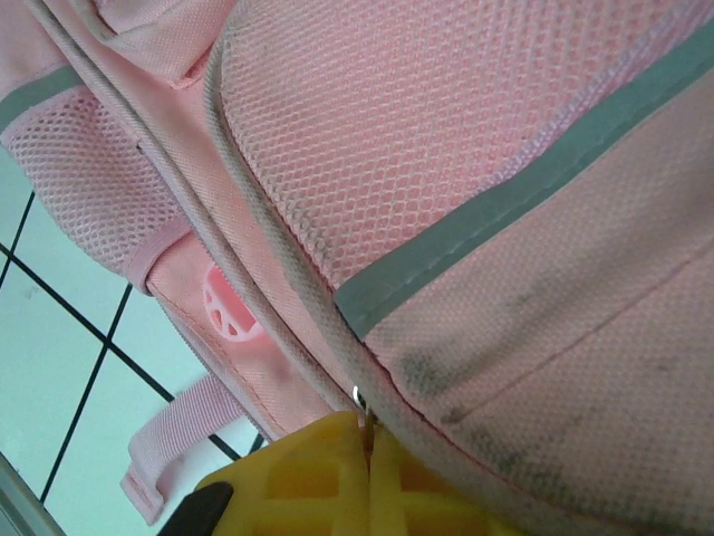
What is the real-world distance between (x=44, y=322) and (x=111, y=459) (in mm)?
88

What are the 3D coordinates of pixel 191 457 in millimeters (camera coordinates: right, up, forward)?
(-73, -81, 192)

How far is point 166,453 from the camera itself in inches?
7.70

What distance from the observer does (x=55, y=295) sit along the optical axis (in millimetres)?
239

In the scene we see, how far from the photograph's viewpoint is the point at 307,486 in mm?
72

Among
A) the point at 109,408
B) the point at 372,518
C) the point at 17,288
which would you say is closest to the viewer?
the point at 372,518

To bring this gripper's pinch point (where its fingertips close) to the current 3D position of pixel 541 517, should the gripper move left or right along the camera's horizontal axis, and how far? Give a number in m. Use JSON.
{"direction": "right", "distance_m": 0.021}

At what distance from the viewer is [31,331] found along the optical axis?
0.246 meters

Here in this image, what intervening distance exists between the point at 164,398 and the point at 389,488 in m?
0.170

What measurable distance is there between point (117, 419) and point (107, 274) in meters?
0.072

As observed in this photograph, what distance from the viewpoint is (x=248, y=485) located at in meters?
0.063

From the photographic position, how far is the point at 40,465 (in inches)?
9.24

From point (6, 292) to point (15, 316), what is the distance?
0.69 inches

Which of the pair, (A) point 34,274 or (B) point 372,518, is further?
(A) point 34,274

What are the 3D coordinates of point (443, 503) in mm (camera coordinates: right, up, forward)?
(12, -31, 58)

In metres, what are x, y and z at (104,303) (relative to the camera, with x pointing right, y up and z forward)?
(-0.128, -0.015, 0.222)

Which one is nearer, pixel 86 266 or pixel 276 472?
pixel 276 472

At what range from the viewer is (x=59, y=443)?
0.754ft

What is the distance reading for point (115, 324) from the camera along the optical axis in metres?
0.218

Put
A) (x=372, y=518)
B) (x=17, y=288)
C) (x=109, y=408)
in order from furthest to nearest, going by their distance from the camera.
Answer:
(x=17, y=288) > (x=109, y=408) > (x=372, y=518)

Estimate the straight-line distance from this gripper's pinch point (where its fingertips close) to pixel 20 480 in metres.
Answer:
0.251

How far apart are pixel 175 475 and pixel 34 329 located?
0.413ft

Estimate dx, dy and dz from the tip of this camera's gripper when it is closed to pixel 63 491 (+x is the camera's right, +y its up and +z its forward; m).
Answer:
(-0.154, -0.079, 0.133)

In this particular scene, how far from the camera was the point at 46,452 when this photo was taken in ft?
0.766

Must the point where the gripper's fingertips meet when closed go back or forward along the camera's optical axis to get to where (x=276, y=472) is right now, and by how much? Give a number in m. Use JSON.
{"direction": "back", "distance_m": 0.024}

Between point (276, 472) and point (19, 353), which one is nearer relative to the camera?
point (276, 472)
